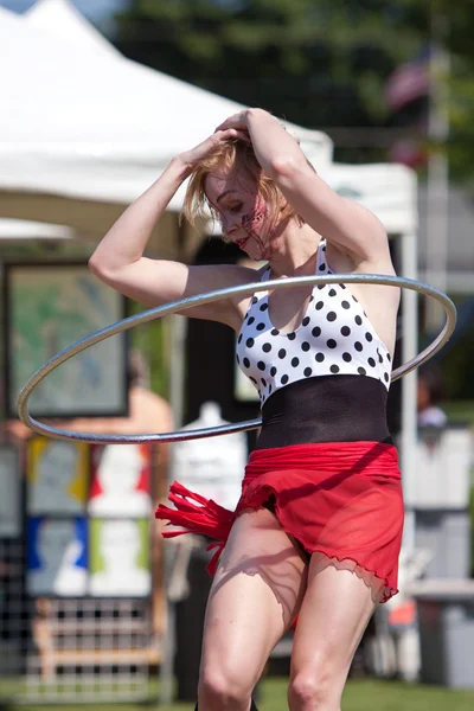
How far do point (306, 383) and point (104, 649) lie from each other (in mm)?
7909

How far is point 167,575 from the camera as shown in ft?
45.7

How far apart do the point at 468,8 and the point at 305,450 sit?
28656 millimetres

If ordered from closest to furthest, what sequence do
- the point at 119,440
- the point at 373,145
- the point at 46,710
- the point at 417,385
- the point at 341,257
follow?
1. the point at 341,257
2. the point at 119,440
3. the point at 46,710
4. the point at 417,385
5. the point at 373,145

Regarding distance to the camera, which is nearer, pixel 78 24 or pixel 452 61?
pixel 78 24

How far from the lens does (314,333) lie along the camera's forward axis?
6.55 meters

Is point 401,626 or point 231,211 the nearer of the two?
point 231,211

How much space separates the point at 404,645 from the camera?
602 inches

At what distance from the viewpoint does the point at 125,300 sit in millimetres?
14320

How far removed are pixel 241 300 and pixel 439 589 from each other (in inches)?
319

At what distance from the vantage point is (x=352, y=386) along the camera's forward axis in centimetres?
656

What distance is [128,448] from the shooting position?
13937 mm

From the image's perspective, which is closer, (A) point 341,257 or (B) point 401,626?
(A) point 341,257

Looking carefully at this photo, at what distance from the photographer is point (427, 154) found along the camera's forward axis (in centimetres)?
3437

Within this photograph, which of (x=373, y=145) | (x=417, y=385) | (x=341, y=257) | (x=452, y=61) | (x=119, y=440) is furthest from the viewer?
(x=373, y=145)

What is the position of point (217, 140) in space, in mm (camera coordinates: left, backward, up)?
(52, -6879, 570)

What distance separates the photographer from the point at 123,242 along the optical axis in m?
7.21

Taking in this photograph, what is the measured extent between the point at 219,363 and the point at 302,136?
621cm

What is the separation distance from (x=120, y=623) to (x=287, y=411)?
7.72m

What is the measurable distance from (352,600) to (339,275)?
2.60 feet

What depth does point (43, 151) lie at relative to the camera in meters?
9.41

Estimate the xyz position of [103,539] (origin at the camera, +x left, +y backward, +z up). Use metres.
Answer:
(0.72, -14.01, -0.99)

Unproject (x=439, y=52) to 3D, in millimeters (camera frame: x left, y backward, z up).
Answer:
(-5004, -64312, 7499)
